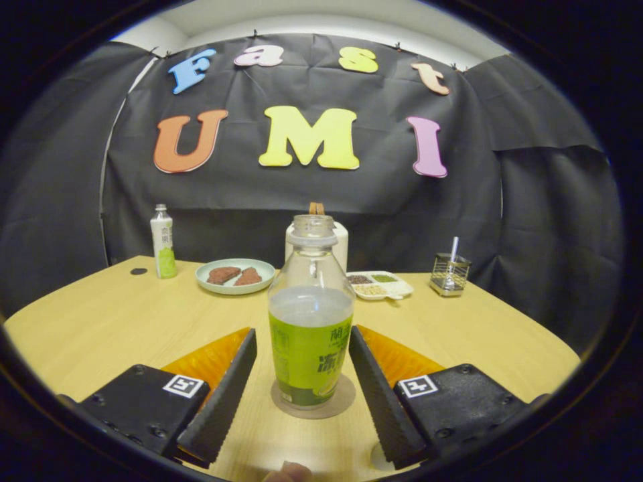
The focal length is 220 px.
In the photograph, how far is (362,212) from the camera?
0.721 m

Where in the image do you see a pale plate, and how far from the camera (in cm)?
[234,276], 52.9 cm

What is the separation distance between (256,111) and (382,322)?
863 millimetres

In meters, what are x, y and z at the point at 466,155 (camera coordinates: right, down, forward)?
(0.656, -0.437, 0.721)

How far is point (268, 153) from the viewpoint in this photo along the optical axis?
2.210 ft

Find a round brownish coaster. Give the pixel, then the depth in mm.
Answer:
[342,399], 168 mm

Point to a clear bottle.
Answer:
(310,314)

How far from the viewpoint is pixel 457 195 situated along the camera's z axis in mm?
740

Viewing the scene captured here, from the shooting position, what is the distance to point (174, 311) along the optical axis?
311 millimetres

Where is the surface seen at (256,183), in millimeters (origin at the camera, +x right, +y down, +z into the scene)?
(-214, -222, 680)

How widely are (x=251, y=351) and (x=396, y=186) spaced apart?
0.743 metres

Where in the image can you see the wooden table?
(106,322)

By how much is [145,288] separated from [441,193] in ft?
3.369

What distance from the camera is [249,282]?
0.485m

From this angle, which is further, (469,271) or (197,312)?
(469,271)

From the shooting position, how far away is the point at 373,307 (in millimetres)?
427

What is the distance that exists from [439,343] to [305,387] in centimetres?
26.5

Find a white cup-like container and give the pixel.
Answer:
[340, 243]

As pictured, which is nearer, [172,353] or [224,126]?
[172,353]

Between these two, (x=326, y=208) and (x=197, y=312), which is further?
(x=326, y=208)

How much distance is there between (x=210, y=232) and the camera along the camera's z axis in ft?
2.238

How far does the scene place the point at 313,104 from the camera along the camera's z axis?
2.174 feet

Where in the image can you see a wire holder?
(450,273)
